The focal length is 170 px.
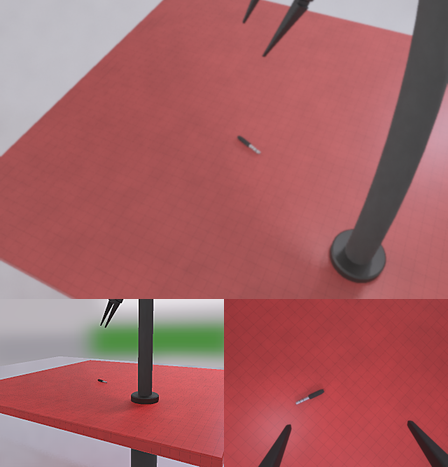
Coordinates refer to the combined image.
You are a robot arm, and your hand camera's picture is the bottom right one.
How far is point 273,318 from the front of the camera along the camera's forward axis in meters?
0.356

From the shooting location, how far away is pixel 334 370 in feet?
1.188

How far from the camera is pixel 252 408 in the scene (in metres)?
0.342

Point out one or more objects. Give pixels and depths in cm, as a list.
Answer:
- plug [311,396]: 34.4 cm

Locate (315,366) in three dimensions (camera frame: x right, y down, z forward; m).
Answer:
(-0.044, -0.036, 0.359)

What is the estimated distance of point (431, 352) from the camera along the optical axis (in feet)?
1.266

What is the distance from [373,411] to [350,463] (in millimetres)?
119

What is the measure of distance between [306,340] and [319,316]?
0.062m

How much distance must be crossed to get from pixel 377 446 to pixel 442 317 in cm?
33.5

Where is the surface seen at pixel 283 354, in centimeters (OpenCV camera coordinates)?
(-11.2, -6.1, 35.4)

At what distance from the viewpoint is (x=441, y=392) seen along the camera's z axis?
1.255 ft

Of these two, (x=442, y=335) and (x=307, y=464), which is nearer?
(x=307, y=464)

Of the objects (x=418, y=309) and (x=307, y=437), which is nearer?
(x=307, y=437)

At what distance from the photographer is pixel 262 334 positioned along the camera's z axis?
0.352m

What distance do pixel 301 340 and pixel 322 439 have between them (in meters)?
0.215

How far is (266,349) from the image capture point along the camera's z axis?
35.1cm

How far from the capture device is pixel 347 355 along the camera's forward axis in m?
0.367
